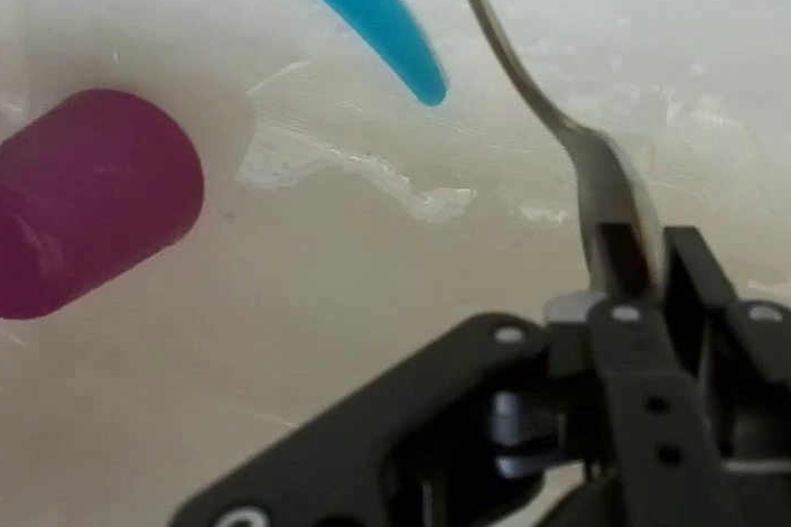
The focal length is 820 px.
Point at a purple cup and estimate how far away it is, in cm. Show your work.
Pixel: (76, 199)
Edges: (19, 131), (106, 281)
Apparent span = sqrt((106 - 19)^2 + (281 - 131)^2) = 173 px
Real span ≈ 6.5 cm
Depth = focal length * real span / apparent span = 820 * 6.5 / 173 = 30.8 cm
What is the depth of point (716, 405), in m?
0.13
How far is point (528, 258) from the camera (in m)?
0.36
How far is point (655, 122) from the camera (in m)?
0.33
